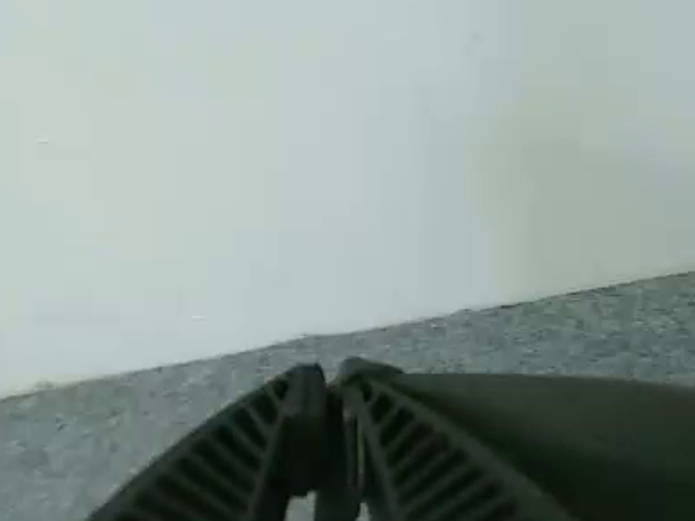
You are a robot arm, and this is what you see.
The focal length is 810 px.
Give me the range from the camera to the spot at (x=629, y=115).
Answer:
~438 mm
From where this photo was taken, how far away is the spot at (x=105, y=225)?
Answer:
~475 mm
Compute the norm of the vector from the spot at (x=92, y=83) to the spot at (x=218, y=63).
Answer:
~65 mm
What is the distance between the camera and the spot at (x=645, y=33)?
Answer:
~404 mm
